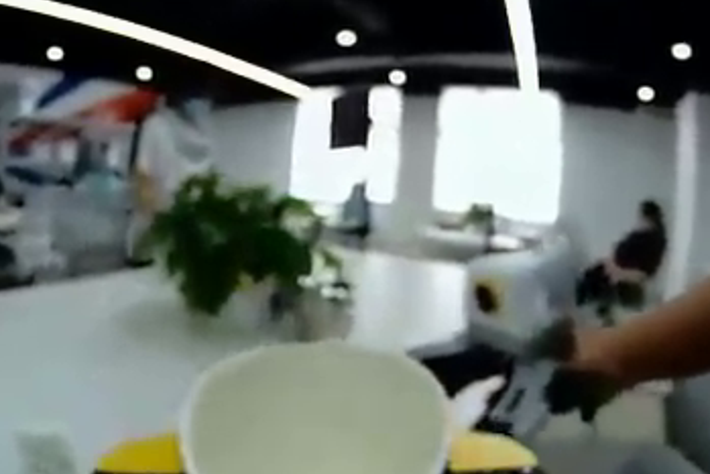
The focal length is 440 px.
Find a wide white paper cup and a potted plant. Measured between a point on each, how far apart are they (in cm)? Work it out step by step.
Wide white paper cup: pixel (316, 442), depth ≈ 10.2 cm
Potted plant: pixel (222, 239), depth ≈ 72.8 cm
Difference in the image plane ≈ 15.5 cm
Depth difference = 72.8 - 10.2 = 62.6 cm
Distance = √(difference in the image plane² + depth difference²) = √(15.5² + 62.6²) = 64.5 cm
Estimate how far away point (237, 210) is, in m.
0.819
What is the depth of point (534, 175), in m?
4.710
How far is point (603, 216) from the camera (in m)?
4.236
